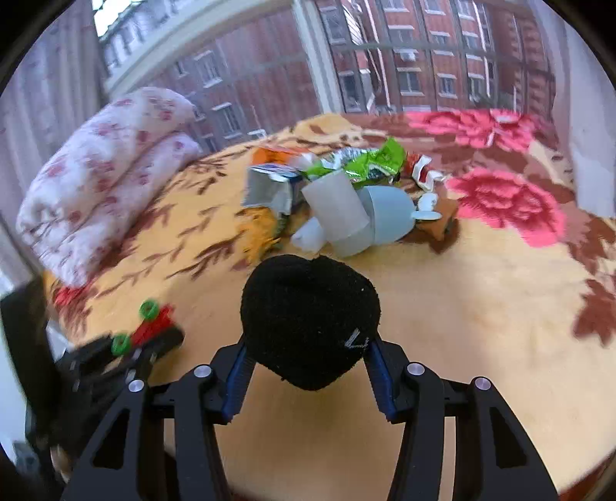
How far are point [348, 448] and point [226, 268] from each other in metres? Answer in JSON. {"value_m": 0.224}
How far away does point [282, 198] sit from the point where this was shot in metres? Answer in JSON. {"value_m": 0.258}
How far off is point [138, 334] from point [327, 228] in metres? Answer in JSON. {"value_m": 0.200}
